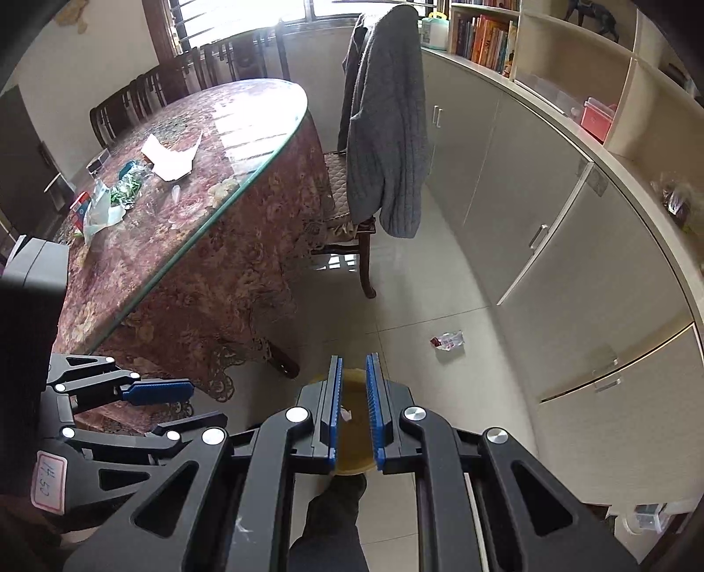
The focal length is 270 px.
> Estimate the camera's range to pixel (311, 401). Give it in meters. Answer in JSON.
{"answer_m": 0.088}
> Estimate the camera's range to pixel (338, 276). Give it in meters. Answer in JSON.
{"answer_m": 1.169}
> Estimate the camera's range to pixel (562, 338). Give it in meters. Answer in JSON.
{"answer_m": 0.591}
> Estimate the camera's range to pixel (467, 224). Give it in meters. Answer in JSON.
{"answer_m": 1.075}
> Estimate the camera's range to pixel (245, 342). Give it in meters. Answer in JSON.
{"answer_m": 0.442}
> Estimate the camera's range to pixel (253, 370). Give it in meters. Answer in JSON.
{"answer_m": 0.971}
